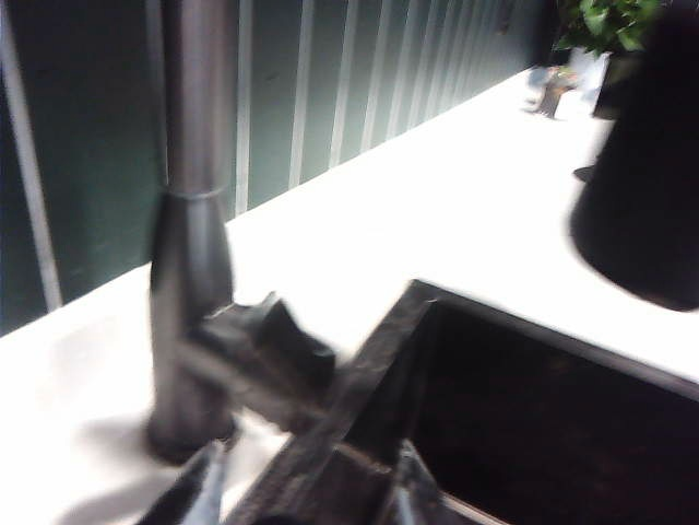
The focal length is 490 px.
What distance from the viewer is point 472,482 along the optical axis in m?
0.47

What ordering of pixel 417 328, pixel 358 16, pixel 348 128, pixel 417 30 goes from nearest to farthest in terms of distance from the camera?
pixel 417 328 → pixel 358 16 → pixel 348 128 → pixel 417 30

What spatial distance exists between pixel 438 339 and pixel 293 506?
0.728 ft

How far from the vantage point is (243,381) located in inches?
8.09

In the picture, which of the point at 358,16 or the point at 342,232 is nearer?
the point at 358,16

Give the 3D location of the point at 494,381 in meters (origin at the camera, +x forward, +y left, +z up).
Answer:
(0.420, -0.114, -0.099)

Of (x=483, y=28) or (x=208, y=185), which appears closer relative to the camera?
(x=208, y=185)

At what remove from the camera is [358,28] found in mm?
455

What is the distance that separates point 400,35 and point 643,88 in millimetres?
402

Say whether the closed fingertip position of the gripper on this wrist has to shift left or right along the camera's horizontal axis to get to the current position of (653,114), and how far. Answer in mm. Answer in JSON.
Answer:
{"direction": "right", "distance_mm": 124}

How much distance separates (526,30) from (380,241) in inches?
41.69

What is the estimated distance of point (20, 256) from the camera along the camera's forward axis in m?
0.22

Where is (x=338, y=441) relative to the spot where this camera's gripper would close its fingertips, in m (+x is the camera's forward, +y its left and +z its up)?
(0.178, 0.002, -0.060)

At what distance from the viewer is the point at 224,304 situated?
21.8 centimetres

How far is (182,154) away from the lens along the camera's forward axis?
0.614 ft

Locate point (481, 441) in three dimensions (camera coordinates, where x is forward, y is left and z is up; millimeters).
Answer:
(445, -109, -159)

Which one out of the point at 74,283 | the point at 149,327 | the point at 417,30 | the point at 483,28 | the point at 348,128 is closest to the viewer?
the point at 149,327

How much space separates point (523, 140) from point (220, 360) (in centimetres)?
93.8

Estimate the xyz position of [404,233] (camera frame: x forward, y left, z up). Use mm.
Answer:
(543, -50, 33)

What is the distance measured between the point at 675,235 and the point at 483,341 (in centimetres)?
22.5

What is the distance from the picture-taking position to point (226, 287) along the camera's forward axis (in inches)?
8.57

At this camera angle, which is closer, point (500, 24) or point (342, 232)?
point (342, 232)

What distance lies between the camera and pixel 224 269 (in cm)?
21.4

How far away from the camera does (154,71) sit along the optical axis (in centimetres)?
26.0

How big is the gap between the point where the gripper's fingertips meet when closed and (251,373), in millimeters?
112

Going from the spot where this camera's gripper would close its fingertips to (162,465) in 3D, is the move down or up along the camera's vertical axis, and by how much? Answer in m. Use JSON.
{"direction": "down", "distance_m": 0.061}

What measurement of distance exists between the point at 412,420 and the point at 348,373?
16.7cm
